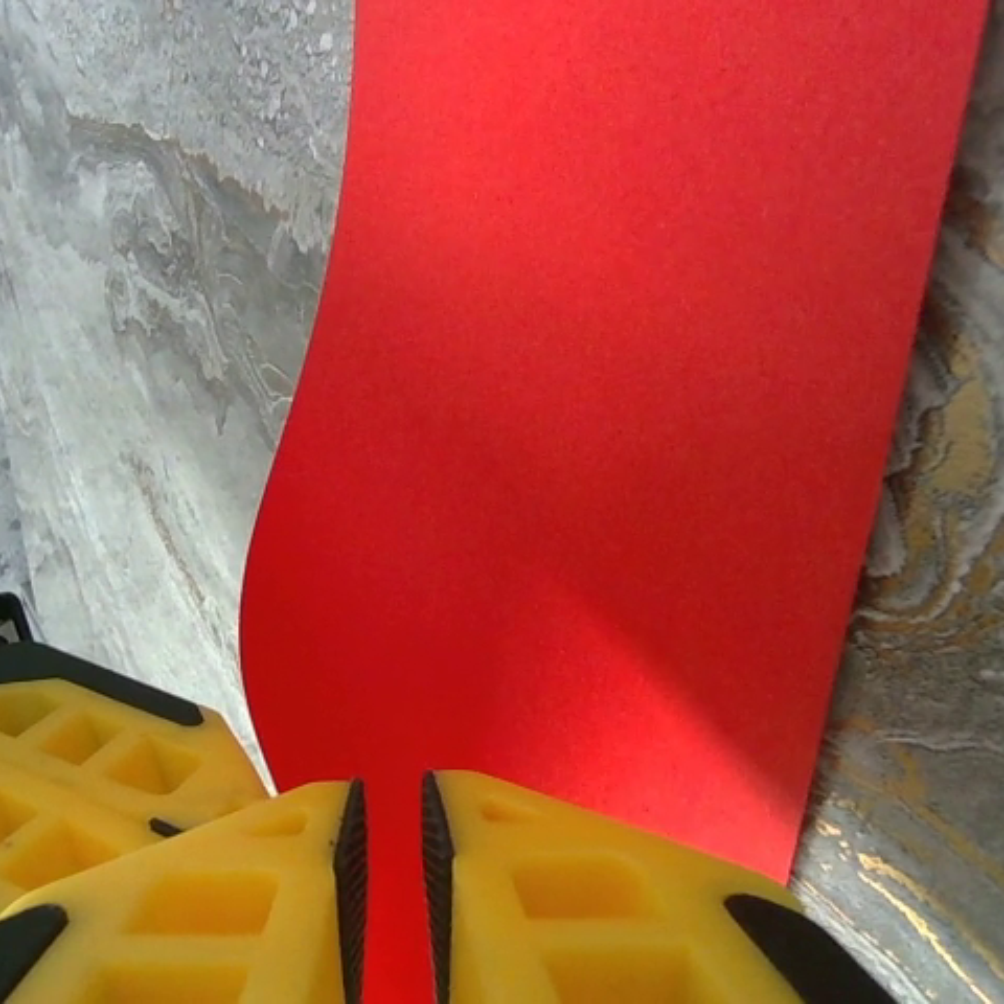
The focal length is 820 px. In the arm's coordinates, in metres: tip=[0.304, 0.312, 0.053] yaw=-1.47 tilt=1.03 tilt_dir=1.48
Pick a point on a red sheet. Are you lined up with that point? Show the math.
Red sheet: pixel (569, 511)
Spot straight below the gripper: (615, 720)
Gap right in the picture ≈ -0.009 m
Gap up in the picture ≈ 0.027 m
Picture right, in the arm's axes = (cos(yaw), sin(yaw)) = (cos(-1.47), sin(-1.47)) = (0.101, -0.995)
Picture up, in the arm's axes = (-sin(yaw), cos(yaw)) = (0.995, 0.101)
Move = gap right * picture right + gap up * picture up = -0.009 * (0.101, -0.995) + 0.027 * (0.995, 0.101) = (0.026, 0.012) m
New position = tip + move = (0.304, 0.312) + (0.026, 0.012) = (0.330, 0.324) m
Length of the move = sqrt(0.026^2 + 0.012^2) = 0.029 m
Lined up (within 0.02 m)? 0.029 >= 0.02, so no
